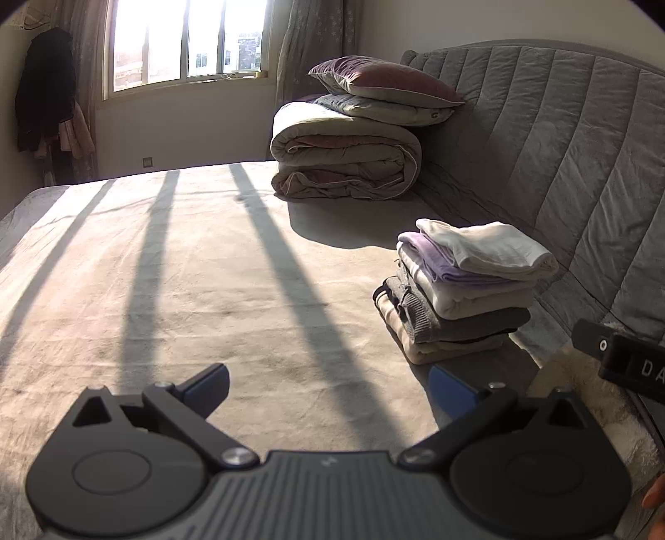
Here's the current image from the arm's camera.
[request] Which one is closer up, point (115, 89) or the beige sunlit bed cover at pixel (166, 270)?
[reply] the beige sunlit bed cover at pixel (166, 270)
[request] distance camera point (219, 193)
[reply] 100.5 centimetres
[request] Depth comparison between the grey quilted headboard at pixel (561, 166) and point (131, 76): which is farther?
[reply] point (131, 76)
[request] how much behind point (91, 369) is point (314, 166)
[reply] 57.7 centimetres
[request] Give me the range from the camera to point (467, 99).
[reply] 82.8 centimetres
